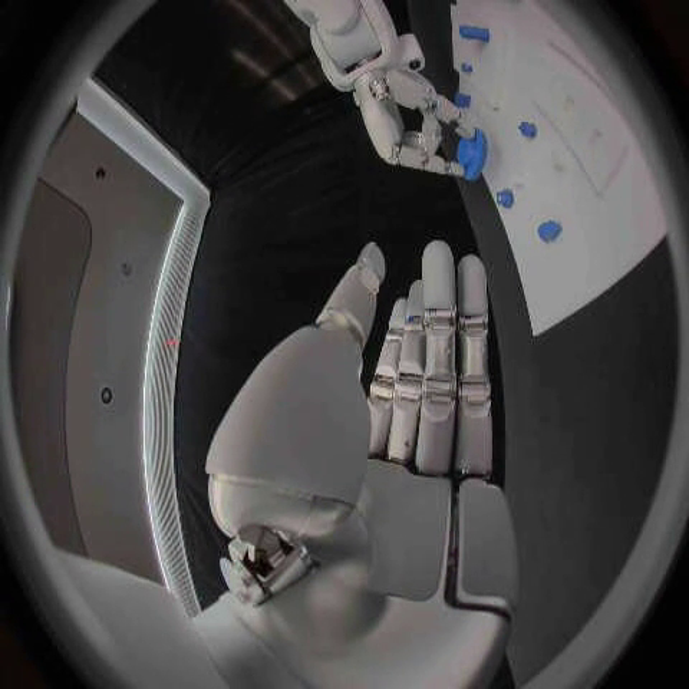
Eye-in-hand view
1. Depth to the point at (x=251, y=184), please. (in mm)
1100 mm
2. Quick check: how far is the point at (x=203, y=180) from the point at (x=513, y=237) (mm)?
1959 mm
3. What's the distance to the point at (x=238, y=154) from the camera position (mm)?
1079 mm
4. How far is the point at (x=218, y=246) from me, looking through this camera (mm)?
1085 mm
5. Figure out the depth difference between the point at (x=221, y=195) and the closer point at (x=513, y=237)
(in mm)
1025 mm
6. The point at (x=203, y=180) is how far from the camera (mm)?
1137 mm
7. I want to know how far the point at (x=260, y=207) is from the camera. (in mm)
1007 mm
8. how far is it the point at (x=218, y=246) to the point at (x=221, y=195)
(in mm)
501 mm
